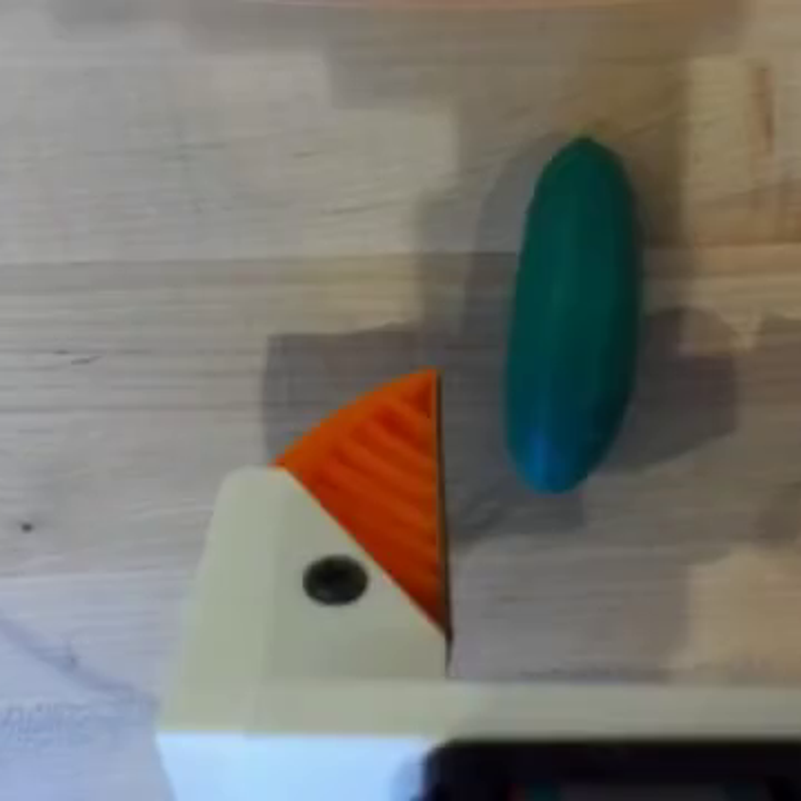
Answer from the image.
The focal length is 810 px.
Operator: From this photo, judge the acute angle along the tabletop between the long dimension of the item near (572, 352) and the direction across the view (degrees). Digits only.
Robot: 87
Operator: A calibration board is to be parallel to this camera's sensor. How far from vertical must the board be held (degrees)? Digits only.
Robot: 71
